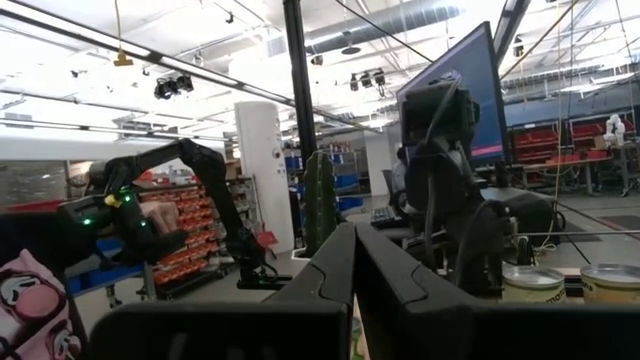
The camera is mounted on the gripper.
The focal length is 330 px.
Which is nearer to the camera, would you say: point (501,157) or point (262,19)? Point (501,157)
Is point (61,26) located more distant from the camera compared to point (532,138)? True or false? False
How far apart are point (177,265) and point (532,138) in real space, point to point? Around 5.04 meters
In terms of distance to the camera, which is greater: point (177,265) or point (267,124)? Point (267,124)
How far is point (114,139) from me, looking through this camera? Around 5.06 meters
